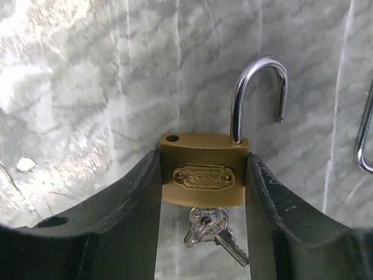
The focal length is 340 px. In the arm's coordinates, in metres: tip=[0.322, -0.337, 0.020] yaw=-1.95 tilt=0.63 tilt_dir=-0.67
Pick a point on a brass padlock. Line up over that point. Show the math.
Brass padlock: at (203, 170)
Spot straight below the gripper: (207, 160)
Gap right in the image ≈ -0.003 m
Gap up in the image ≈ -0.001 m
Image right, in the arm's axes = (cos(yaw), sin(yaw)) = (cos(-1.95), sin(-1.95)) = (-0.370, -0.929)
Image up, in the arm's axes = (-sin(yaw), cos(yaw)) = (0.929, -0.370)
Move = gap right * image right + gap up * image up = -0.003 * (-0.370, -0.929) + (-0.001) * (0.929, -0.370) = (0.000, 0.003) m
Target = tip + move = (0.322, -0.337) + (0.000, 0.003) = (0.322, -0.334) m
Distance to move = sqrt(0.000^2 + 0.003^2) = 0.003 m
Lined up to begin with (within 0.02 m)? 0.003 < 0.02, so yes
